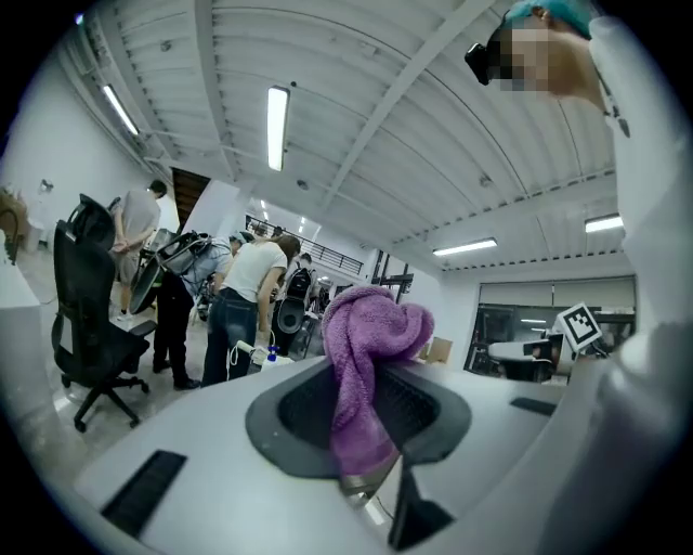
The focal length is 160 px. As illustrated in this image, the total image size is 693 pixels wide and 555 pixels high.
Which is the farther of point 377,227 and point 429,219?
point 377,227

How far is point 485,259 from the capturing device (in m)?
3.002

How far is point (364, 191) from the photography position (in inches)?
93.07

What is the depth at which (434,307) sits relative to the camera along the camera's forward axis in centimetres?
433.7

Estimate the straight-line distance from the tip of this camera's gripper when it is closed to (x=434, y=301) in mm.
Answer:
4978

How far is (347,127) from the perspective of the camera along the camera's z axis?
1379 mm

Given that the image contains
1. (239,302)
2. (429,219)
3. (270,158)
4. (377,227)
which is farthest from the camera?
(377,227)

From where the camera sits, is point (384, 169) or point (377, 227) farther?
point (377, 227)

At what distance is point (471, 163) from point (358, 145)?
1.216 meters

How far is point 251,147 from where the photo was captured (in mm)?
1868

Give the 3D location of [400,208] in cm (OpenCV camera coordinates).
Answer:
(82.7, -112.3, 250.7)

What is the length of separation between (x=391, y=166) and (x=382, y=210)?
98.1 cm

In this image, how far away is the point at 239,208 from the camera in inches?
99.29

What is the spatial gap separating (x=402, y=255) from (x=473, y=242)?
1.854 metres

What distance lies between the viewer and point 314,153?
184.4cm

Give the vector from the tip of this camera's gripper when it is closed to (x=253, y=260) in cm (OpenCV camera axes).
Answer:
(-62.7, -15.8, 85.4)

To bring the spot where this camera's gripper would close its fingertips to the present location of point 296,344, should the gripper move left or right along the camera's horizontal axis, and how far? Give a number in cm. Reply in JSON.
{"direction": "left", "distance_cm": 103.9}

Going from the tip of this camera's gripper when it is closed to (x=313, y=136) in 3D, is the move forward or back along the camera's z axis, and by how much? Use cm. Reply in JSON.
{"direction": "forward", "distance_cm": 145.7}

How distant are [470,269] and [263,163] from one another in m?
5.113

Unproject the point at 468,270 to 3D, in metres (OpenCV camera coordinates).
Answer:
(3.136, -0.170, 3.772)

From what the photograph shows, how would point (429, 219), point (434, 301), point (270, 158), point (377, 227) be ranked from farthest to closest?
point (434, 301) → point (377, 227) → point (429, 219) → point (270, 158)

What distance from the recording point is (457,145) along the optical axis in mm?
1177

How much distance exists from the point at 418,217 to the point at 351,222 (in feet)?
4.574

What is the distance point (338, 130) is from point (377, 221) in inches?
73.85

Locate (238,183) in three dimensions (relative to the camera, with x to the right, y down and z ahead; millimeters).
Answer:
(-2106, -1770, 2501)

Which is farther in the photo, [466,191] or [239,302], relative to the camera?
[466,191]

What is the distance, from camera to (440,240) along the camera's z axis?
2791mm
